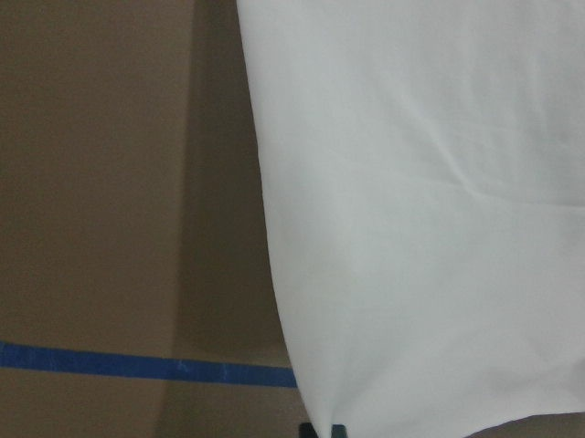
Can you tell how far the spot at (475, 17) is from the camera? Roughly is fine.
251 millimeters
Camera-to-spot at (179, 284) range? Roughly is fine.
199 millimeters
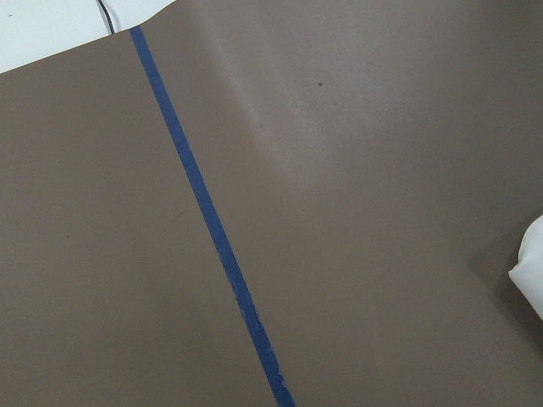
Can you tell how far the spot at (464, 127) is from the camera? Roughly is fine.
320 millimeters
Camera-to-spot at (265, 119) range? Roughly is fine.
324 millimeters
